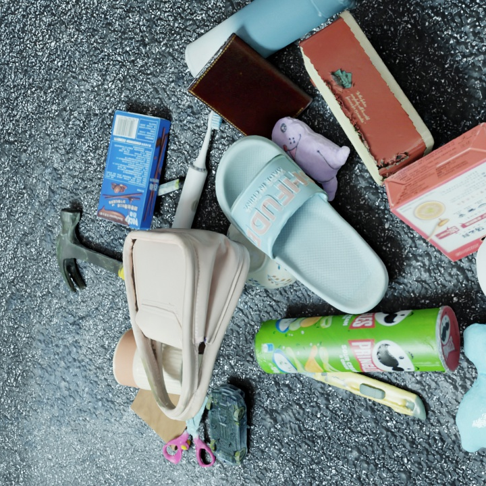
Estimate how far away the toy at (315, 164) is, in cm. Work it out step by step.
Opposite edges: (275, 123), (337, 189)
Actual size across the line of sight ≈ 10.7 cm
Size in pixels = √((337 - 275)² + (189 - 123)²) = 91 px
Focal length ≈ 620 px
Depth = focal length · actual size / size in pixels = 620 · 10.7 / 91 = 72.9 cm
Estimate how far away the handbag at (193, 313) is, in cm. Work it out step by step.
Opposite edges: (219, 233), (161, 410)
Actual size across the line of sight ≈ 22.9 cm
Size in pixels = √((219 - 161)² + (410 - 233)²) = 186 px
Depth = focal length · actual size / size in pixels = 620 · 22.9 / 186 = 76.3 cm
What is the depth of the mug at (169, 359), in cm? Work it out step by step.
Opposite edges: (112, 362), (182, 362)
Actual size across the line of sight ≈ 9.8 cm
Size in pixels = 182 - 112 = 70 px
Depth = focal length · actual size / size in pixels = 620 · 9.8 / 70 = 86.8 cm
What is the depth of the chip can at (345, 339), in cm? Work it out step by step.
Opposite edges: (254, 342), (460, 338)
Actual size across the line of sight ≈ 23.9 cm
Size in pixels = √((460 - 254)² + (342 - 338)²) = 206 px
Depth = focal length · actual size / size in pixels = 620 · 23.9 / 206 = 71.9 cm
